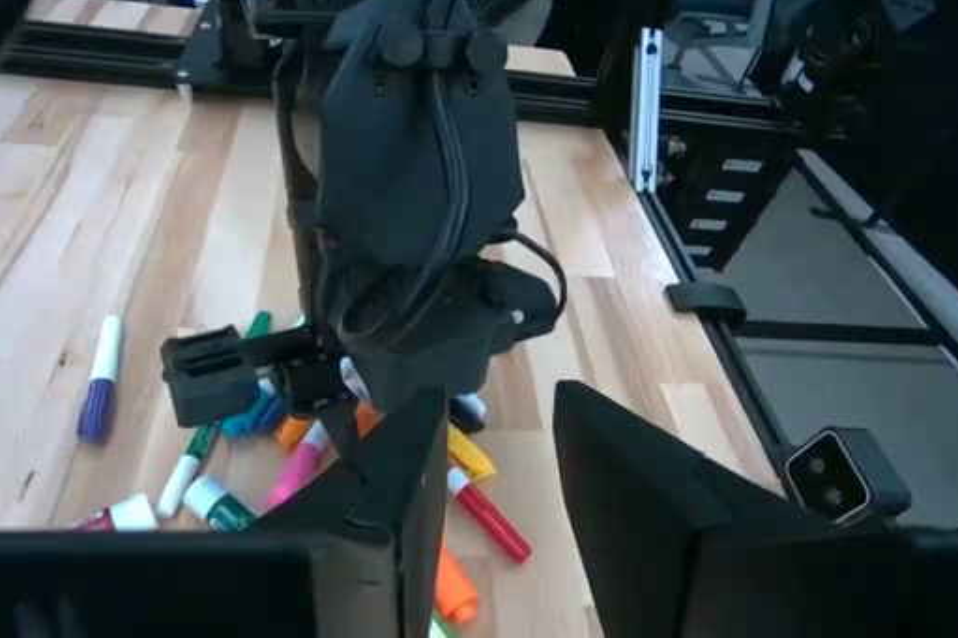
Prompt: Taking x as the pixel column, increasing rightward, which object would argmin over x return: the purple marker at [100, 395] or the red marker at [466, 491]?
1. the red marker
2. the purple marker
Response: 2

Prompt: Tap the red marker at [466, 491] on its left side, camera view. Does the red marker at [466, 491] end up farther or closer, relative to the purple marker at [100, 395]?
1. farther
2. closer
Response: 1

